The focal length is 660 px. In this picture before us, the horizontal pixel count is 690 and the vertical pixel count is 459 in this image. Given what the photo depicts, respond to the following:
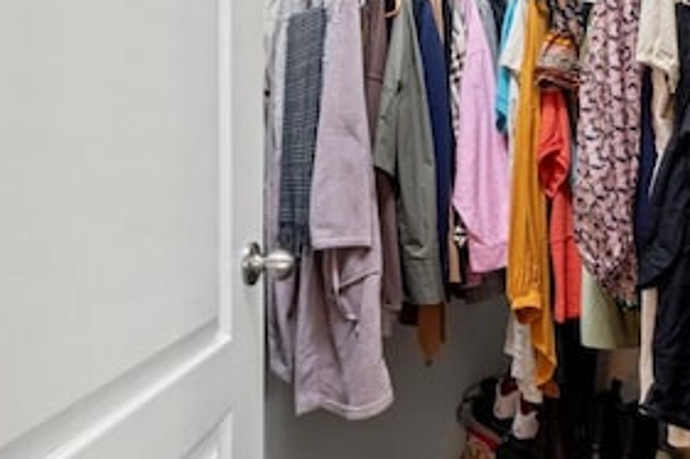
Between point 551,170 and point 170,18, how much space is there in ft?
3.12

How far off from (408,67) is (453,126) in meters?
0.19

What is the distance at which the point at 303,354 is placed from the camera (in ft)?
5.13

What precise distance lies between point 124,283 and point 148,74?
0.62 feet

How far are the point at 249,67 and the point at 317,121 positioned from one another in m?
0.63

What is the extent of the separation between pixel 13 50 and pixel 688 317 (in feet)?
3.15

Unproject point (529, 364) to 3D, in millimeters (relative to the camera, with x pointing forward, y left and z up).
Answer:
(1472, -409, -286)

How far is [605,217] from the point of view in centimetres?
115

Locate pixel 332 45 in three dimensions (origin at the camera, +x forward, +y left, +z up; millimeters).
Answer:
(1446, 22, 415)

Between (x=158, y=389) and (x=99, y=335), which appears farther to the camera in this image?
(x=158, y=389)

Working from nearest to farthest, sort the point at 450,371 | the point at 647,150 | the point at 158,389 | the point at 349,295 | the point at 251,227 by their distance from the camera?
1. the point at 158,389
2. the point at 251,227
3. the point at 647,150
4. the point at 349,295
5. the point at 450,371

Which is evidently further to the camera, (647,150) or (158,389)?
(647,150)

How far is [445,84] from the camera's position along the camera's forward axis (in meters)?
1.55

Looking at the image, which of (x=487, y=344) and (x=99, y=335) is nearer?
(x=99, y=335)

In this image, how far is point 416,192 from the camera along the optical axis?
1505 mm

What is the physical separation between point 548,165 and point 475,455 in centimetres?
110

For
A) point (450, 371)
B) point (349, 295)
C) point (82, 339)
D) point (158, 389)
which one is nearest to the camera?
point (82, 339)

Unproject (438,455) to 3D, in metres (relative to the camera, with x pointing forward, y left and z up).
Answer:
(2.19, -0.31, -0.70)

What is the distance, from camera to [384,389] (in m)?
1.52

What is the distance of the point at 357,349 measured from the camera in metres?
1.50

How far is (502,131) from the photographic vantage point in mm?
1536

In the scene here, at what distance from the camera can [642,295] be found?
1115 mm

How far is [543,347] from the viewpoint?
141 cm
